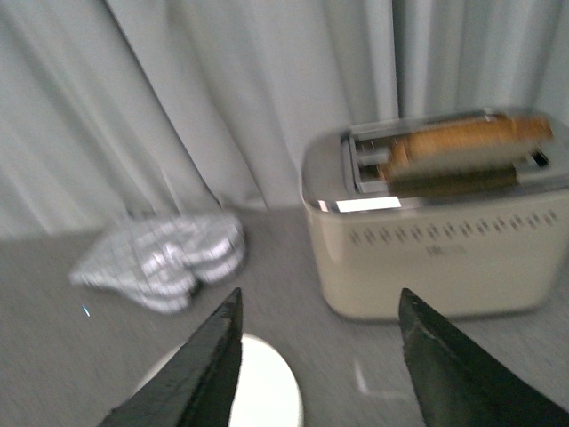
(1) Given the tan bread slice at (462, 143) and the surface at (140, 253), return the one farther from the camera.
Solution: the surface at (140, 253)
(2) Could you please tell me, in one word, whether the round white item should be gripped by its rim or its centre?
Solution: Rim
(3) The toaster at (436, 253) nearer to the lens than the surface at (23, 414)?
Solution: yes
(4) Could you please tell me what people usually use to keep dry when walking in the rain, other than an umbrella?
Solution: A raincoat
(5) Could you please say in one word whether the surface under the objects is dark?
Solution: Yes
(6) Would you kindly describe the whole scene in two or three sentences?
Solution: A beige toaster with a browned piece of bread sticking out of its top stands on a dark grey surface. To its left lies a shiny, silvery-grey bundle, and a round white item sits nearer the camera between two dark gripper fingers. Pale grey curtain-like fabric hangs across the background.
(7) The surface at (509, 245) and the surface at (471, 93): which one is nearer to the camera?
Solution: the surface at (509, 245)
